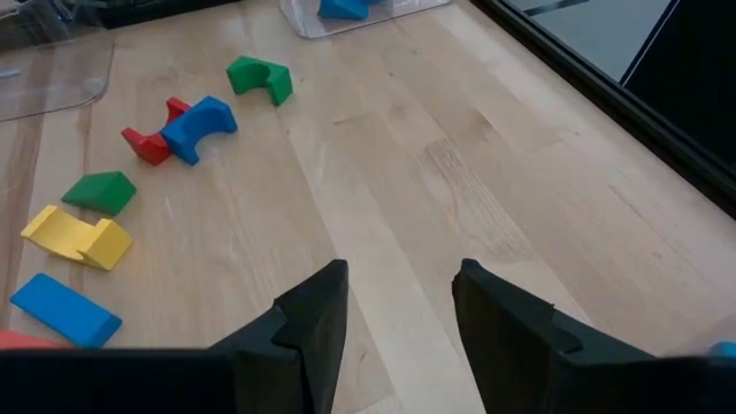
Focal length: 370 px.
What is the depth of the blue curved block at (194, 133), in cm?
33.5
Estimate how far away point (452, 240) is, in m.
0.290
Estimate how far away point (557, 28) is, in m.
2.004
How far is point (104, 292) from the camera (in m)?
0.275
